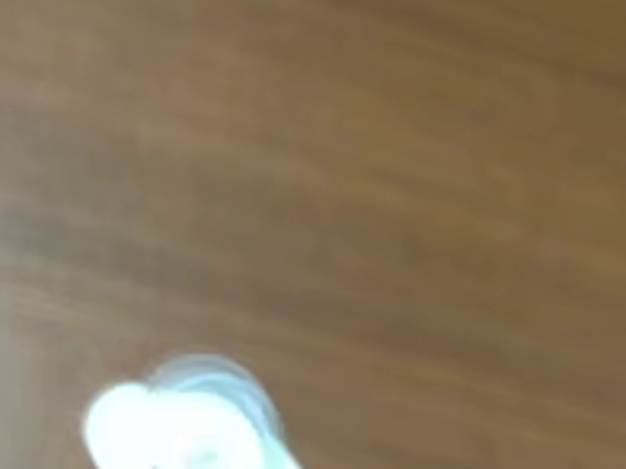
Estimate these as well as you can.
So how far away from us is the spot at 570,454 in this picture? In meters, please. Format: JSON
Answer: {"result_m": 0.376}
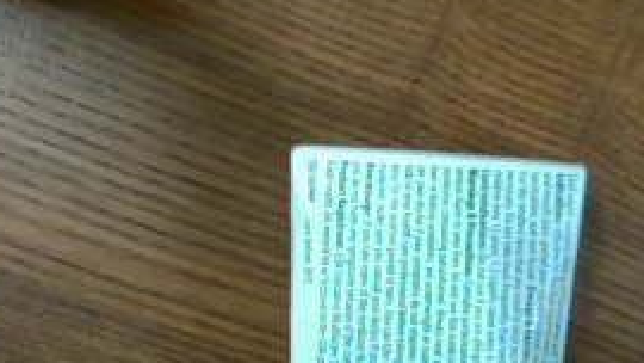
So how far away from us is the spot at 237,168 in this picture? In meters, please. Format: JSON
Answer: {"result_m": 0.159}
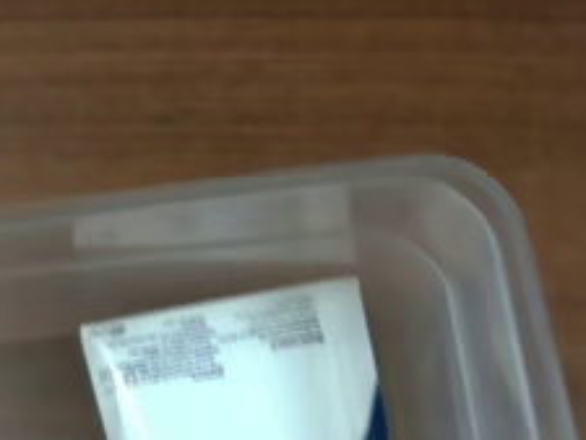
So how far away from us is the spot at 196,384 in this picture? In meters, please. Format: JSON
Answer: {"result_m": 0.228}
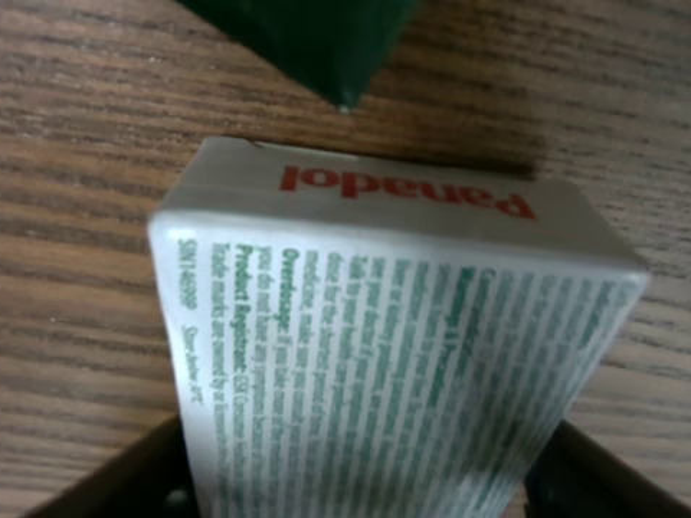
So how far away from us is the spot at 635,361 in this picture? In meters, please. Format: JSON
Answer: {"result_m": 0.092}
